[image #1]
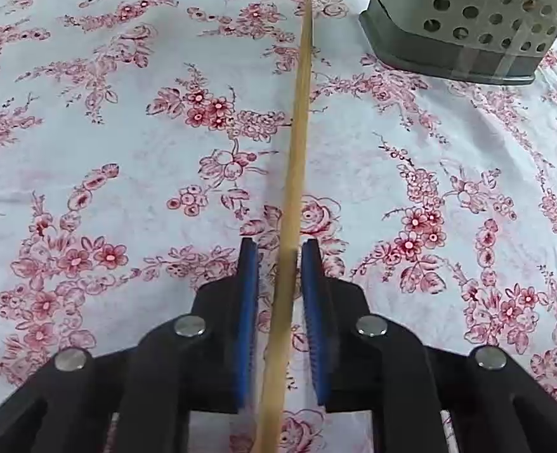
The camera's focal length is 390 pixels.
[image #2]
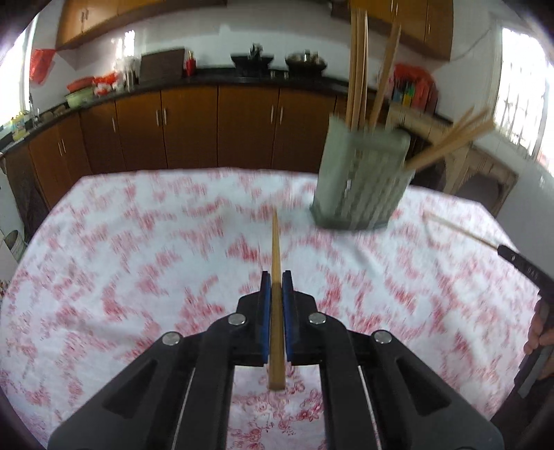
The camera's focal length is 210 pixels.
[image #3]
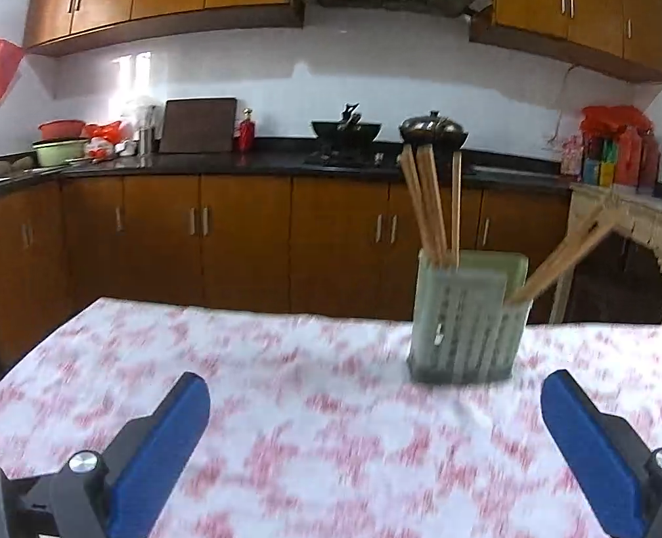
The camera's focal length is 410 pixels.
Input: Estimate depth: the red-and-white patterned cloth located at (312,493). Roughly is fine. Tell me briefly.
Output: About 11 inches.
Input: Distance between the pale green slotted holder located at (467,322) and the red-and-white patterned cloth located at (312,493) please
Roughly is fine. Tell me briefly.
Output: Best guess: 9 inches.
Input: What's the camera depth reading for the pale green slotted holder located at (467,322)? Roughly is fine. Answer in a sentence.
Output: It's 16 inches away.
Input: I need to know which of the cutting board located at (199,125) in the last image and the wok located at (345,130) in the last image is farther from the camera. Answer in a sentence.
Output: The farther one is the cutting board.
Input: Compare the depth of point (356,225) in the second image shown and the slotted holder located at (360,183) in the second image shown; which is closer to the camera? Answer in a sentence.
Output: The slotted holder located at (360,183) in the second image shown is nearer.
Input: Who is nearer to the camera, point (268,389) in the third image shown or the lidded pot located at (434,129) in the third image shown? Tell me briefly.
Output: Point (268,389) in the third image shown, it seems.
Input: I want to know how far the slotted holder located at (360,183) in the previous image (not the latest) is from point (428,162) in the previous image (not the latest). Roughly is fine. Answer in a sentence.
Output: The distance is about 4 inches.
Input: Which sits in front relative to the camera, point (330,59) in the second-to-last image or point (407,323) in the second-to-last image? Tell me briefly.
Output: Going with point (407,323) in the second-to-last image.
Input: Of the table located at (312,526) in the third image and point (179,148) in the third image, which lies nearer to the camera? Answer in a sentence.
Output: The nearer one is the table located at (312,526) in the third image.
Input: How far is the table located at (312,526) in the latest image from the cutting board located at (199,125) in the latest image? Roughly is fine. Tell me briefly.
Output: Straight line: 81 inches.
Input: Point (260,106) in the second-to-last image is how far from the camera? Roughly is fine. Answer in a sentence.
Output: Point (260,106) in the second-to-last image sits about 46 inches away.
